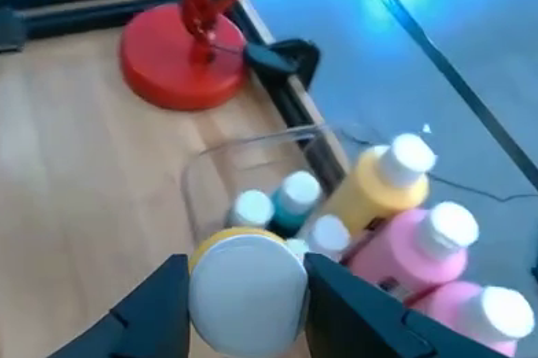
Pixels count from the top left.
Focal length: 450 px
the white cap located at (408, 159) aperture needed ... 0.033m
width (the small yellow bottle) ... 0.045m
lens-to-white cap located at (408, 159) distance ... 0.265m
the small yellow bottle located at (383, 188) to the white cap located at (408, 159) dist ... 0.026m
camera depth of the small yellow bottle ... 0.283m
